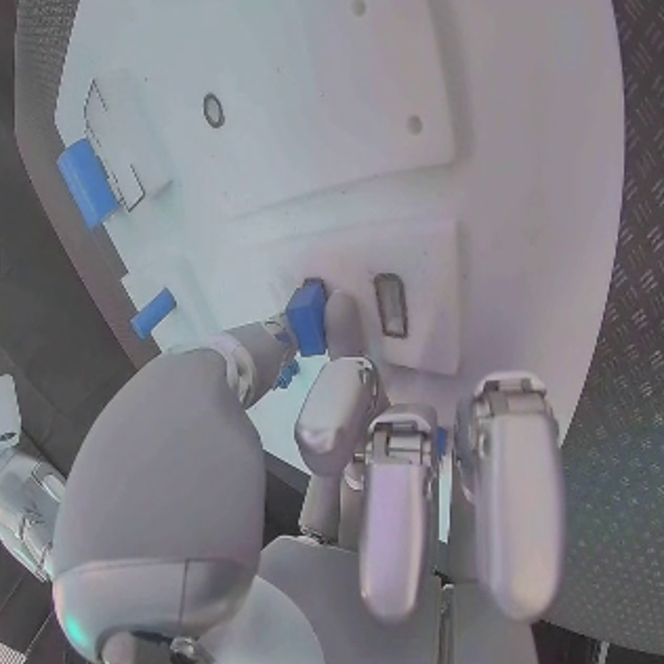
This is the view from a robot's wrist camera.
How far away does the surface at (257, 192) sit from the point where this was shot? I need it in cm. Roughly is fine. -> Approx. 12 cm.
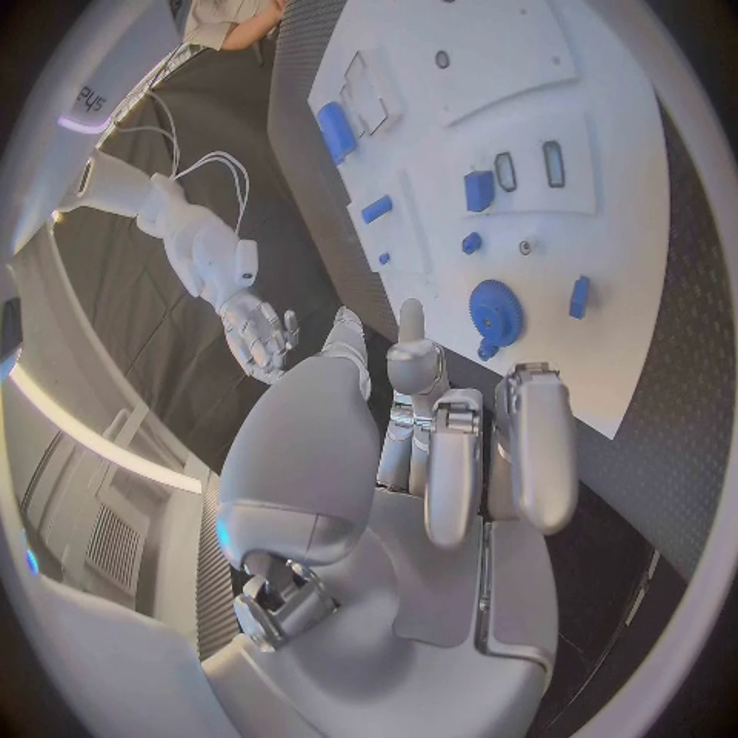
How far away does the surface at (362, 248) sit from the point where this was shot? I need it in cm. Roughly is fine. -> Approx. 39 cm.
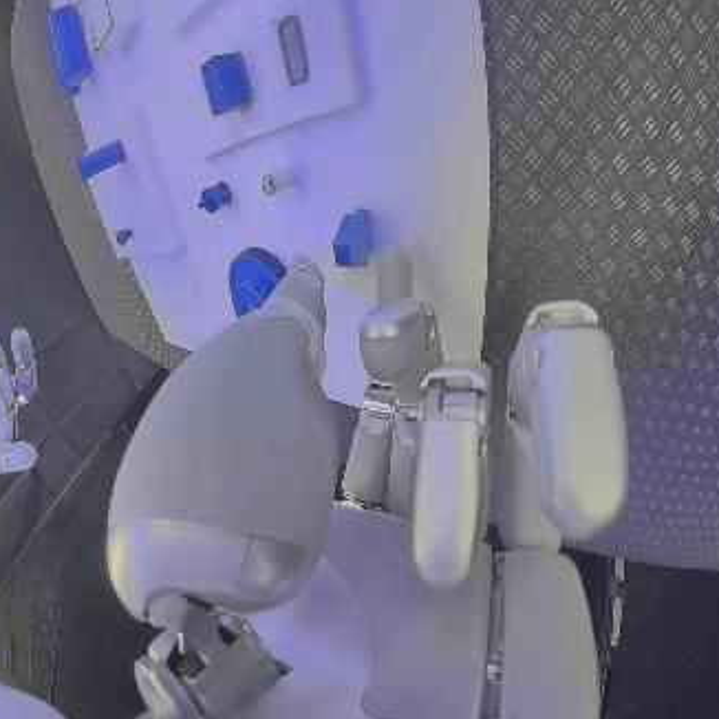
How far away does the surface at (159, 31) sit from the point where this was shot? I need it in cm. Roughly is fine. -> Approx. 11 cm.
